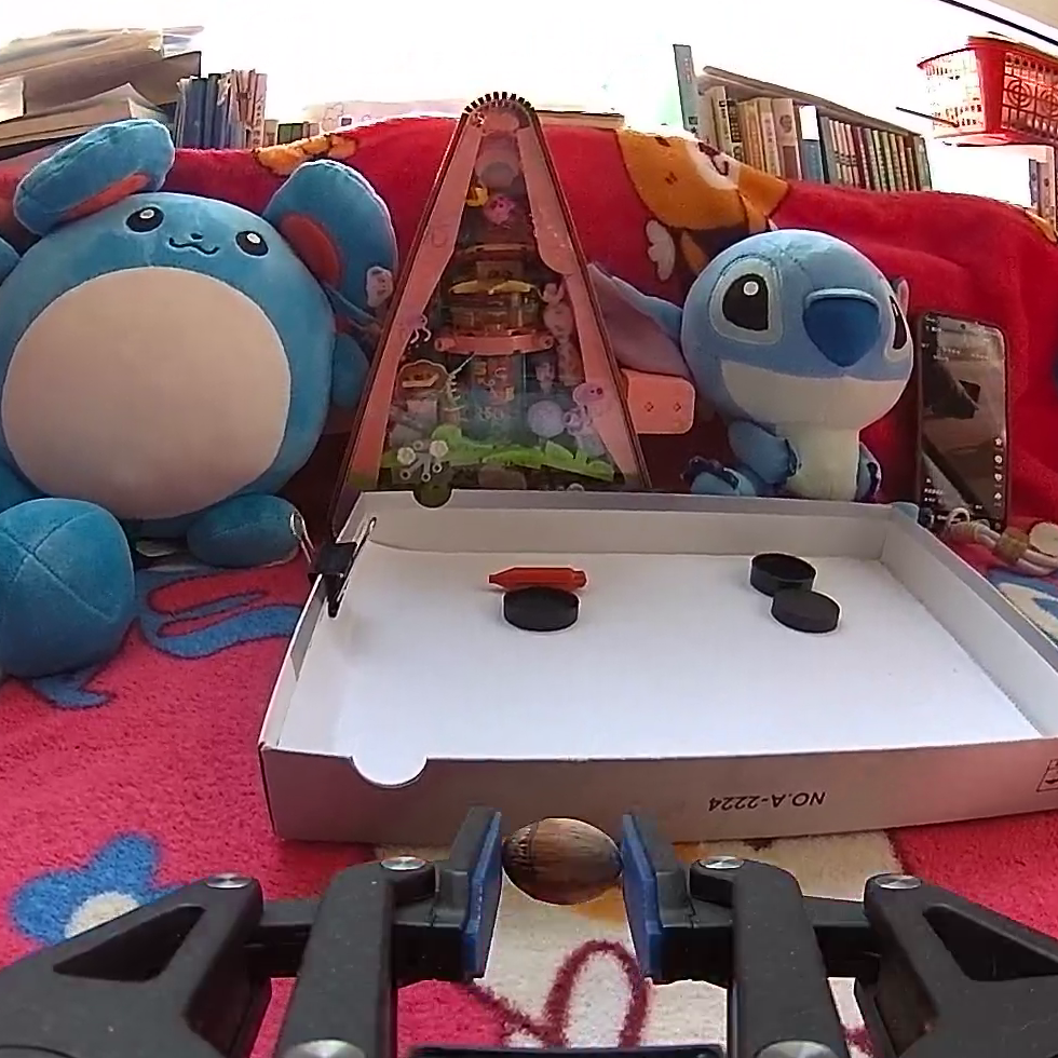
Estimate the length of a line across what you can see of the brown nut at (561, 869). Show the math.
Real span ≈ 1.7 cm
Endpoints: (561, 817), (561, 905)
Apparent span = 905 - 817 = 88 px
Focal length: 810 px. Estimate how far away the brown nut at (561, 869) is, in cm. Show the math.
Distance from the camera = focal length · real span / apparent span = 810 · 1.7 / 88 = 15.6 cm
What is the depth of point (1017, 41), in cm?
45.3
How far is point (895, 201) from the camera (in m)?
0.51
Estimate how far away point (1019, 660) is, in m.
0.32
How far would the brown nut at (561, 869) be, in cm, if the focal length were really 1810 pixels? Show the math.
Distance from the camera = focal length · real span / apparent span = 1810 · 1.7 / 88 = 35.0 cm
